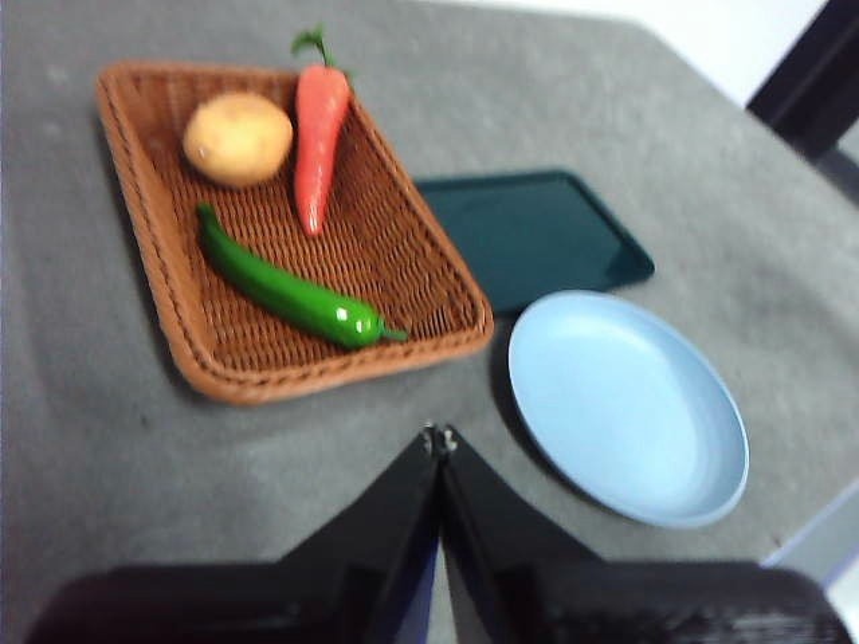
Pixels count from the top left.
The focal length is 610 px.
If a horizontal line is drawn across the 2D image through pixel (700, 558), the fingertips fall above it.
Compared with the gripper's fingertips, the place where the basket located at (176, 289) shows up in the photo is higher.
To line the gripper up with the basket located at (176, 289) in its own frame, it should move 146mm to the left and 30mm down.
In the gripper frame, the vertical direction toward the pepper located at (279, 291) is down.
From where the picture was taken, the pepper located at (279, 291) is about 387mm away.
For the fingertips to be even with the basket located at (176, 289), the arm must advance 210mm.
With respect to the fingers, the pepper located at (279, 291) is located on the left.
